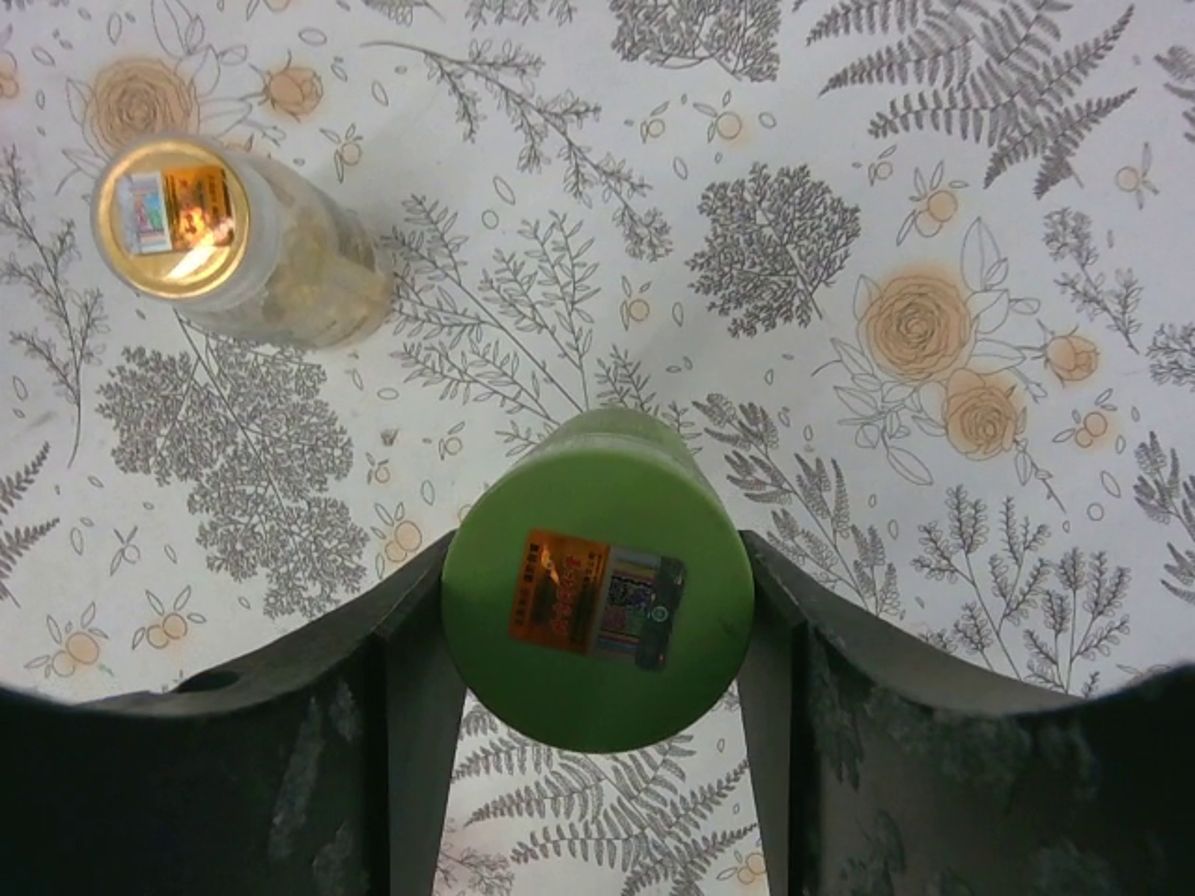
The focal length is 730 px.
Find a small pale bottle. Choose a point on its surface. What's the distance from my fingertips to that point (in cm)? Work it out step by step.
Where the fingertips would meet: at (596, 551), depth ~ 14.9 cm
Small pale bottle: at (210, 228), depth ~ 16.9 cm
Forward = object depth - fingertip depth = 16.9 - 14.9 = 2.0 cm
Right of the fingertips ~ -9.0 cm
Down from the fingertips ~ -7.2 cm
Straight-line distance = sqrt(forward**2 + right**2 + down**2) = sqrt(2.0**2 + (-9.0)**2 + (-7.2)**2) = 11.7 cm
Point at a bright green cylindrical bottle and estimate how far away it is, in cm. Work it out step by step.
Location: (600, 598)
Edge pixels: (515, 468), (679, 729)
Size in the image = sqrt((679 - 515)**2 + (729 - 468)**2) = 308 px
Physical size ~ 4.9 cm
Distance from the camera = focal length * physical size / size in the image = 730 * 4.9 / 308 = 11.6 cm
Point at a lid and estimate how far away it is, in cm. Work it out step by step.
Location: (172, 200)
Edge pixels: (171, 137), (171, 297)
Size in the image = 297 - 137 = 160 px
Physical size ~ 3.7 cm
Distance from the camera = focal length * physical size / size in the image = 730 * 3.7 / 160 = 16.9 cm
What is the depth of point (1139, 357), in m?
0.263
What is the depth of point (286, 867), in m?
0.067
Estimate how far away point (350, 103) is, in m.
0.259
